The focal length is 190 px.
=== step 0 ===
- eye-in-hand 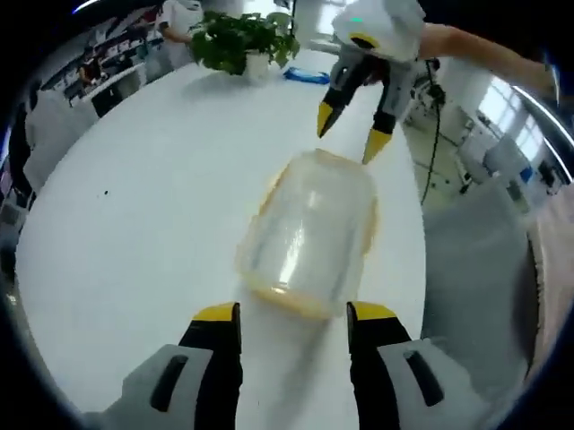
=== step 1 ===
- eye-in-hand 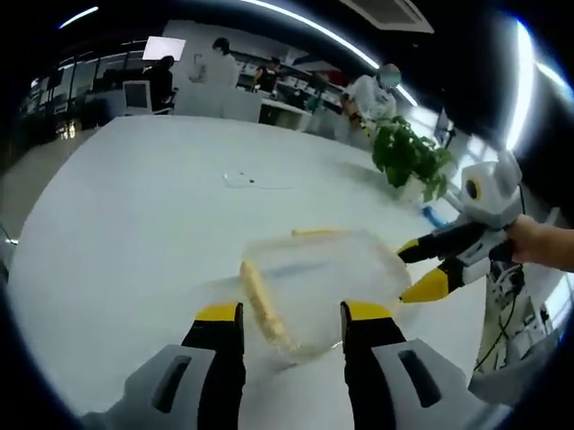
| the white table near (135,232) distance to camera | 185 mm |
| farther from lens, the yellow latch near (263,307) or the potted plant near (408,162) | the potted plant |
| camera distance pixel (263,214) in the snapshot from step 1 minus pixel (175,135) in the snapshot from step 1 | -164 mm |
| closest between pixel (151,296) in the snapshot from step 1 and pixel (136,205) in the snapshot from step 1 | pixel (151,296) in the snapshot from step 1 |
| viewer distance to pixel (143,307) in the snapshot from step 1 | 127 mm |
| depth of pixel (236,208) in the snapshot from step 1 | 298 mm |
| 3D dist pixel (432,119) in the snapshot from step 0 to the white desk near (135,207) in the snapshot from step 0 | 4580 mm |
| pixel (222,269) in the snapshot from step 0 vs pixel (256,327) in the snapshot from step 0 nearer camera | pixel (256,327) in the snapshot from step 0 |
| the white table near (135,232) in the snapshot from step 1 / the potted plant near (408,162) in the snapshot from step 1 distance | 732 mm |
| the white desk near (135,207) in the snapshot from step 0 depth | 234 mm |
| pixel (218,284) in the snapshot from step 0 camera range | 199 mm |
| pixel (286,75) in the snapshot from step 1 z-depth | 3825 mm |
